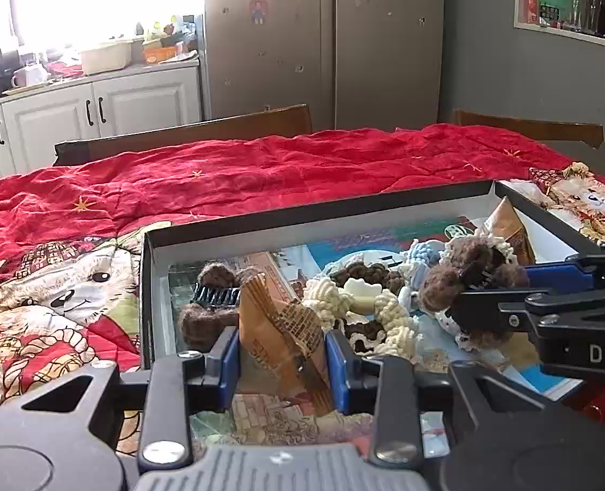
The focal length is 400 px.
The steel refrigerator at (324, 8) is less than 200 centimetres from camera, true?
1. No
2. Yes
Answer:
2
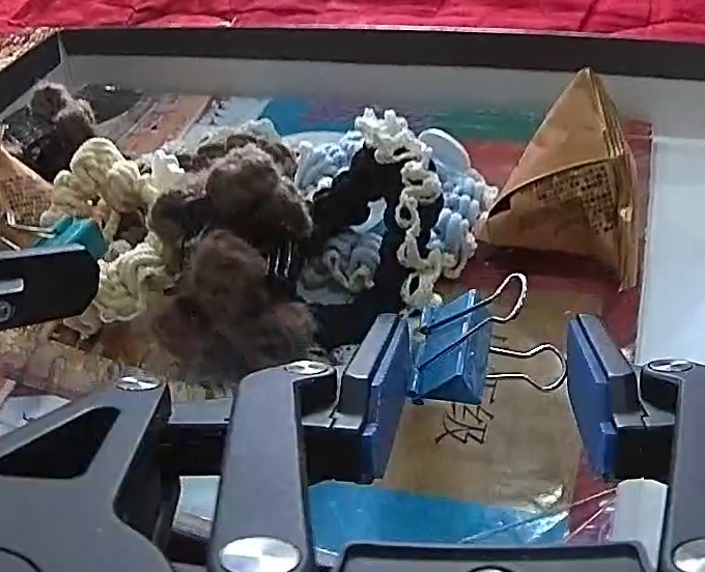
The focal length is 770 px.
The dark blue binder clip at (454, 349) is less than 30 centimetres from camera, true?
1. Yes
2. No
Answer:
1
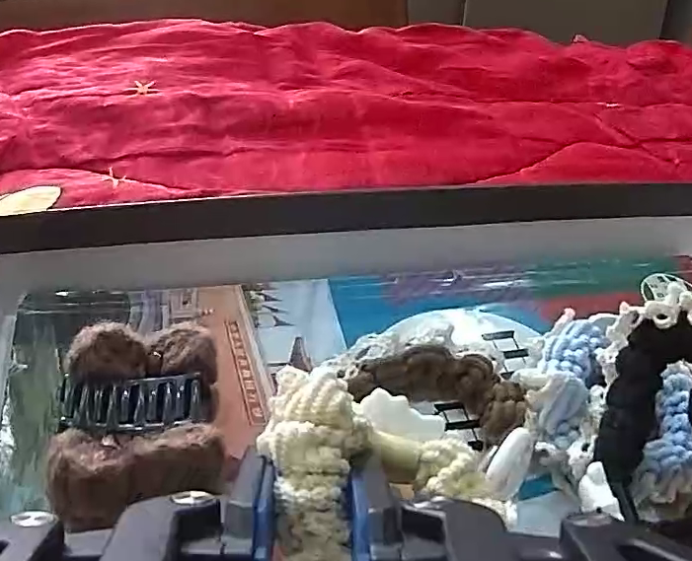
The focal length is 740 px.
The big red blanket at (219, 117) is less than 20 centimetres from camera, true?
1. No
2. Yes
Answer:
1
